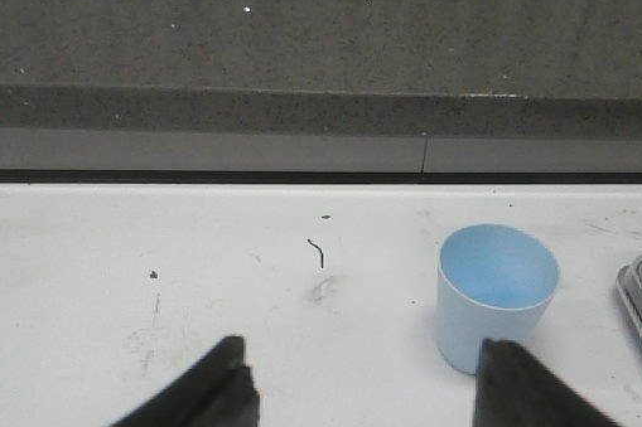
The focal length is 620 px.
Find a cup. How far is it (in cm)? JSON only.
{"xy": [497, 273], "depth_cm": 42.9}
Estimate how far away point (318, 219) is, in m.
0.529
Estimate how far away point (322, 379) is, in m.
0.411
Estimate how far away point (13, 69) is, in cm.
49.4
